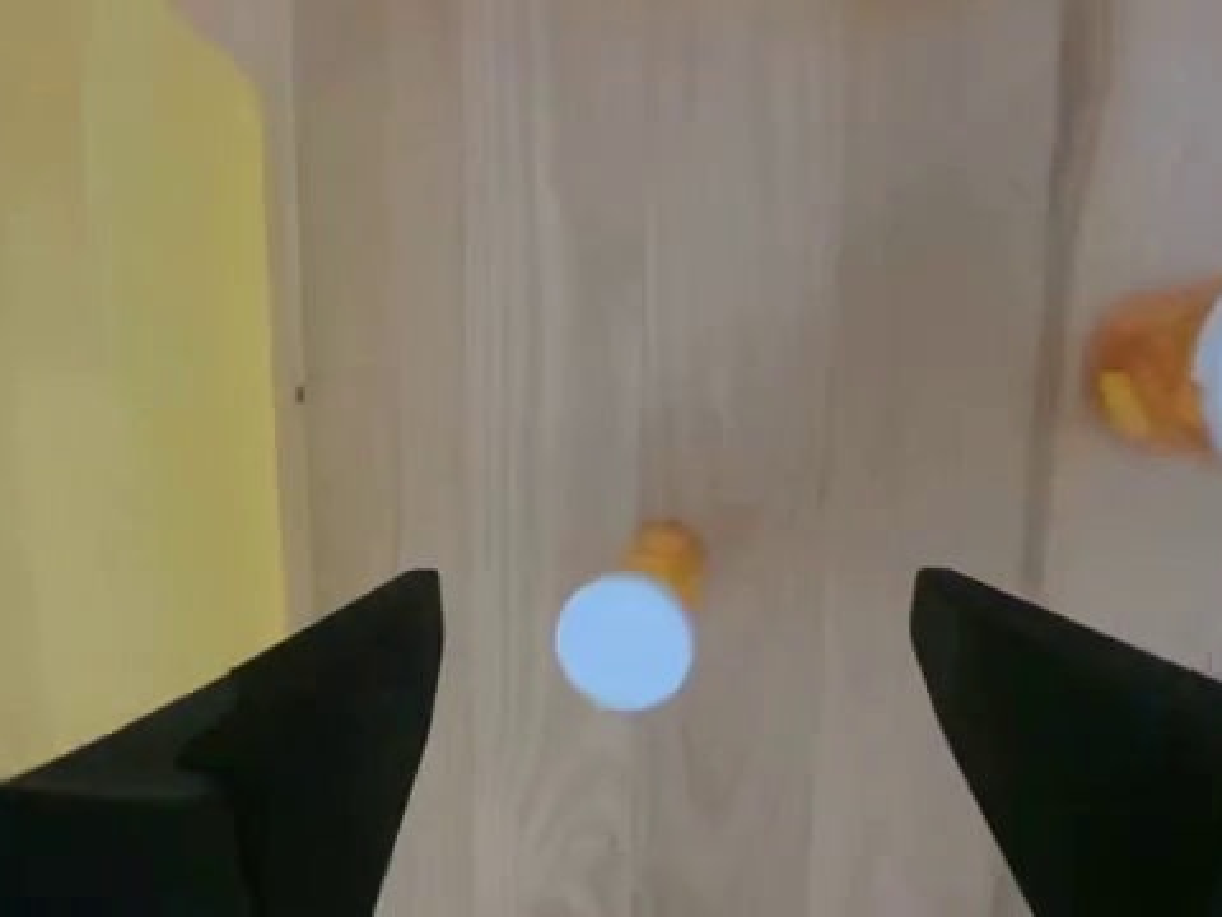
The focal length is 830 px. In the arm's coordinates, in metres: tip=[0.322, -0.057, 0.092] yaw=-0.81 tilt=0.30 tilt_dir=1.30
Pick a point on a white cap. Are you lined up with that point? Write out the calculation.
White cap: pixel (627, 648)
Going straight down, the gripper lands at: (713, 504)
Gap right in the picture ≈ -0.013 m
Gap up in the picture ≈ -0.019 m
Picture right, in the arm's axes = (cos(yaw), sin(yaw)) = (cos(-0.81), sin(-0.81)) = (0.689, -0.724)
Picture up, in the arm's axes = (-sin(yaw), cos(yaw)) = (0.724, 0.689)
Move = gap right * picture right + gap up * picture up = -0.013 * (0.689, -0.724) + (-0.019) * (0.724, 0.689) = (-0.023, -0.004) m
New position = tip + move = (0.322, -0.057) + (-0.023, -0.004) = (0.299, -0.061) m
Length of the move = sqrt((-0.023)^2 + (-0.004)^2) = 0.023 m
Lined up (within 0.02 m)? 0.023 >= 0.02, so no
